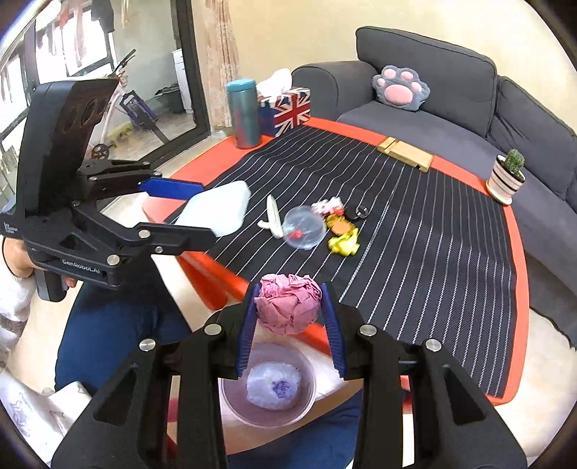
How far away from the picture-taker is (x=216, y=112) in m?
1.436

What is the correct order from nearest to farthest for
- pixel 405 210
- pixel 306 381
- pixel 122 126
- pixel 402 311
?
pixel 402 311 → pixel 405 210 → pixel 306 381 → pixel 122 126

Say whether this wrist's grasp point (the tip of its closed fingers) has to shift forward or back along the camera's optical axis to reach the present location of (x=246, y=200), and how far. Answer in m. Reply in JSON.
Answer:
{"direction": "forward", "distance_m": 0.037}

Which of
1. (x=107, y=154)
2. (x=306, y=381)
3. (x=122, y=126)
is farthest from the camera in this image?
(x=122, y=126)

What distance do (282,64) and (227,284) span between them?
1.420m

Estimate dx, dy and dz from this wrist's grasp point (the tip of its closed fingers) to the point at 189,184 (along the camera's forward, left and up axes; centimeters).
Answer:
(5.2, 8.9, 8.1)

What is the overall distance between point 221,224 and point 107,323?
25.5cm

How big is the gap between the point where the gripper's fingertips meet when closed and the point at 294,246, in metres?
0.166

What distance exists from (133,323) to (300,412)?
0.361 m

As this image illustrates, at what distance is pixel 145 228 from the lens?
0.112m

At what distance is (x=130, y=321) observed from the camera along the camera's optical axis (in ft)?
0.818

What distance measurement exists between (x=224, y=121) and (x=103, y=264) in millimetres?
1672

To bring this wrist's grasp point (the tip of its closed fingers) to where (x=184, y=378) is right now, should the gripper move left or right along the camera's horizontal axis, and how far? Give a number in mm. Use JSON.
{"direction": "left", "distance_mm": 33}

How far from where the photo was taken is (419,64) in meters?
0.692

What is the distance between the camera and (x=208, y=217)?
0.486ft

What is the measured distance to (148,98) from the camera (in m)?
2.040

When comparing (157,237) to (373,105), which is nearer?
(157,237)

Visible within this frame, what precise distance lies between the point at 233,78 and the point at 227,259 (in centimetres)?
144.7

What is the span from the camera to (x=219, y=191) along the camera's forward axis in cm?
17.2

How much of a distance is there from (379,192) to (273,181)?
0.616ft

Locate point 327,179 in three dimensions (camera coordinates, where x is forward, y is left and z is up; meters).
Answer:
(0.378, -0.068, 0.096)

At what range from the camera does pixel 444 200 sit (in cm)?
35.0

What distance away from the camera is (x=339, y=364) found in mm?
72

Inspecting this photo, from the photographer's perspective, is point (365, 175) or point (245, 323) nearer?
point (245, 323)

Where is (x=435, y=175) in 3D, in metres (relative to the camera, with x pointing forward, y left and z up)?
(0.408, -0.327, 0.132)

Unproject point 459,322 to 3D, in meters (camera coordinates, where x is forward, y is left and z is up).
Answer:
(0.204, -0.216, -0.112)

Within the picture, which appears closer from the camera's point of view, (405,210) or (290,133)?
(405,210)
